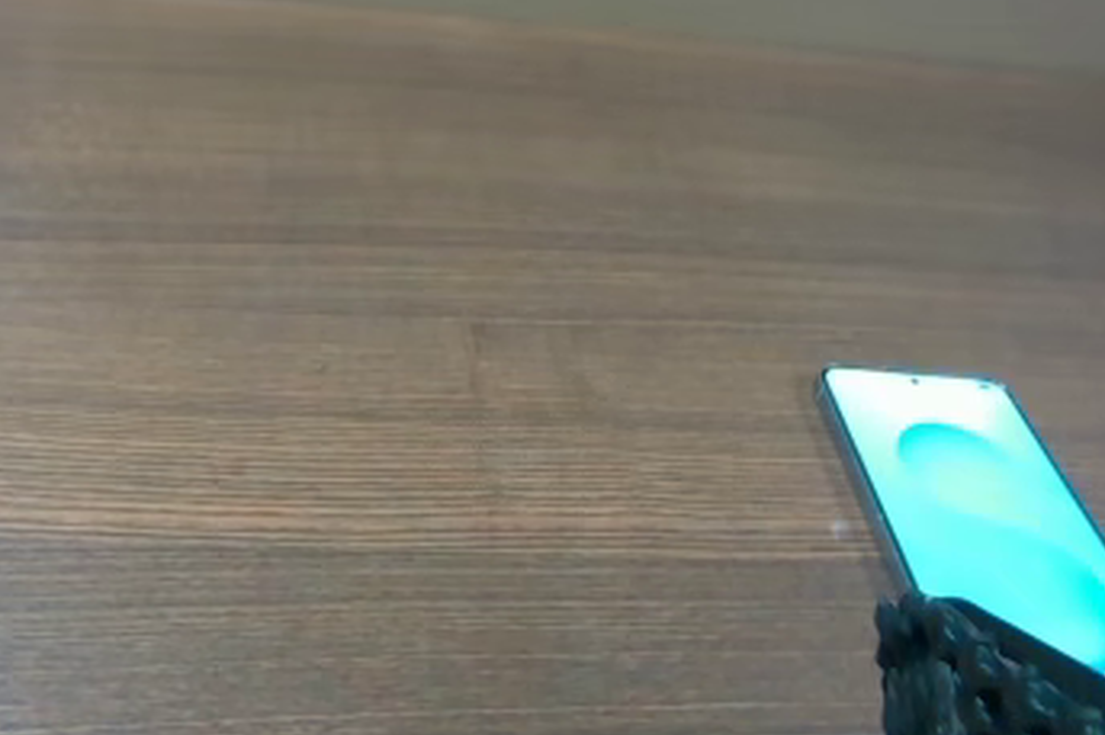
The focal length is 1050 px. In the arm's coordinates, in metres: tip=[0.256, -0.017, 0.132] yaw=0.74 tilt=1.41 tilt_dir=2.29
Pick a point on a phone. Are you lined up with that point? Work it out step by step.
Phone: at (978, 511)
Where the gripper would land if lowered straight down: below the picture
Gap right in the picture ≈ 0.190 m
Gap up in the picture ≈ 0.159 m
Picture right, in the arm's axes = (cos(yaw), sin(yaw)) = (cos(0.74), sin(0.74)) = (0.738, 0.674)
Picture up, in the arm's axes = (-sin(yaw), cos(yaw)) = (-0.674, 0.738)
Move = gap right × picture right + gap up × picture up = 0.190 × (0.738, 0.674) + 0.159 × (-0.674, 0.738) = (0.033, 0.245) m
New position = tip + move = (0.256, -0.017) + (0.033, 0.245) = (0.289, 0.228) m
Distance to move = √(0.033² + 0.245²) = 0.247 m
Lined up (within 0.02 m)? 0.247 ≥ 0.02, so no
